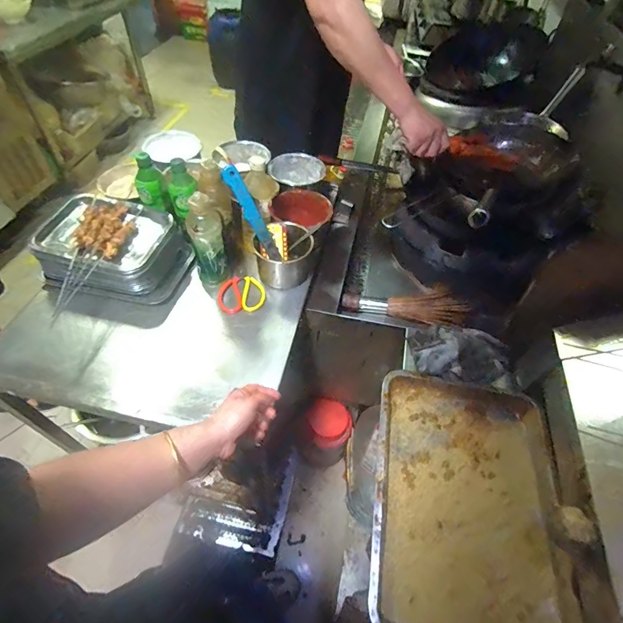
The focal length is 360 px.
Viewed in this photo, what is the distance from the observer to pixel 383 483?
55.7 centimetres

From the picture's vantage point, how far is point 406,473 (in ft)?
1.97

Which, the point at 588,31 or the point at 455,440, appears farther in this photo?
the point at 588,31

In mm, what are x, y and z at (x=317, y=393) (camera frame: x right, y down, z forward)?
(20, 240, 1079)

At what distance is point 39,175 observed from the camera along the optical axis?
190.3cm

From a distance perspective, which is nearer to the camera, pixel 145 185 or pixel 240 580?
pixel 145 185

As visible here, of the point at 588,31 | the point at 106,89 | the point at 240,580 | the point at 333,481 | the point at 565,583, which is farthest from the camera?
the point at 106,89

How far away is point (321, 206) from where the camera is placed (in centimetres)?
90.4

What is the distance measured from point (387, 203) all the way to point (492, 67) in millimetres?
867

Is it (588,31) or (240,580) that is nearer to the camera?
(240,580)

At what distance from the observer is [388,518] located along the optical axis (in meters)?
0.55

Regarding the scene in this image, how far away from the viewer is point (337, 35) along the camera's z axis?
2.291ft

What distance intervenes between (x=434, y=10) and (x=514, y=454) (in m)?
2.13

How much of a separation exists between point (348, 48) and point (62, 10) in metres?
1.94

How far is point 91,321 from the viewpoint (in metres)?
0.75

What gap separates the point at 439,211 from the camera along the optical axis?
848mm

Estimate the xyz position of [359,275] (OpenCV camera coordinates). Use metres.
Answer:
(0.126, -0.094, 0.941)

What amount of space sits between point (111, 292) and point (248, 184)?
14.18 inches

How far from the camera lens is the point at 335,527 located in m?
1.18

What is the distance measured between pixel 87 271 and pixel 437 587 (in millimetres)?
794

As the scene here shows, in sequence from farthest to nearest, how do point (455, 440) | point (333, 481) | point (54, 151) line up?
point (54, 151) → point (333, 481) → point (455, 440)

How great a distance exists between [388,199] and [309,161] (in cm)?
29.7

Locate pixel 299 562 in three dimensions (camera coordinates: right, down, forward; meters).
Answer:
(-0.034, 0.766, 1.135)
